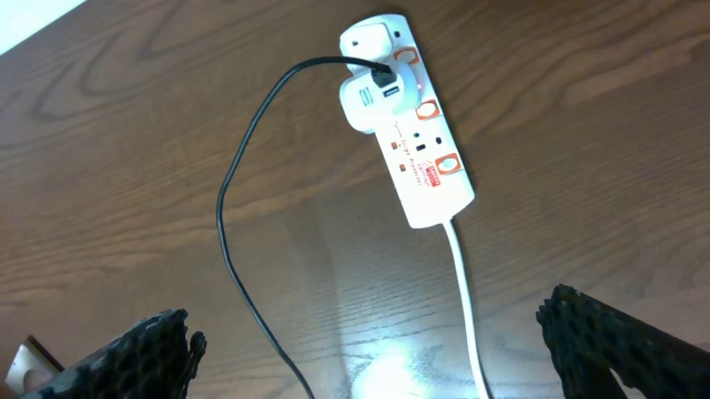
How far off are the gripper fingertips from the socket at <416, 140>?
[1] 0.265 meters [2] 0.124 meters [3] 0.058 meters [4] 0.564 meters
1
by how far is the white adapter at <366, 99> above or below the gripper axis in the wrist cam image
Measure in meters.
0.019 meters up.
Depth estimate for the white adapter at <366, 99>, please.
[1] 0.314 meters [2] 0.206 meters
1
